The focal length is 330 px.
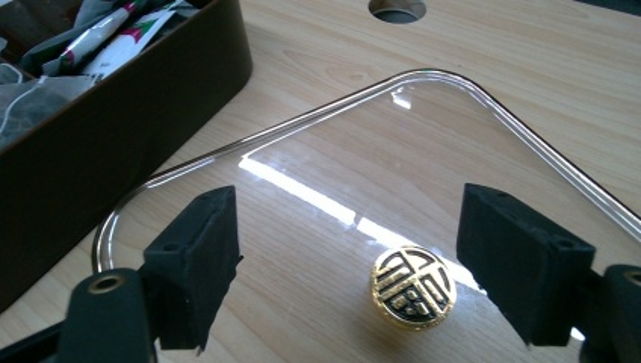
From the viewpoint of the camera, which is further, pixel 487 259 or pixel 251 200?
pixel 251 200

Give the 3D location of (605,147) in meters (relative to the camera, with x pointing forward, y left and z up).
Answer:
(0.199, -0.174, 0.021)

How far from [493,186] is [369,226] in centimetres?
7.6

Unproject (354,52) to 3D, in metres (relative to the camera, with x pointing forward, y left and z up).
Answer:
(0.253, -0.027, 0.099)

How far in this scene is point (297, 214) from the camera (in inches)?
7.05

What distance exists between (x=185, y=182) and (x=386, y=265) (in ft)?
0.40

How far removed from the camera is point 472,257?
93 mm

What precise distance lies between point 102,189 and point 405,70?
0.682 ft

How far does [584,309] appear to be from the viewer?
0.07 meters

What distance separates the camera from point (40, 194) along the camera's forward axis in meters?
0.14

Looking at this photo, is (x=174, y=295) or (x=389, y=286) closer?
(x=174, y=295)

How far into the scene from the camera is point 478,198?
0.09 metres

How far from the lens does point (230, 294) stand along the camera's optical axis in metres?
0.16

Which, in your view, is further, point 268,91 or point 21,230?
point 268,91

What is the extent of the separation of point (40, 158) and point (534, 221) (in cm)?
17.9

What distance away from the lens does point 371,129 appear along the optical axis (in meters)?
0.21

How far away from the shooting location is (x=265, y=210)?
18.1 cm
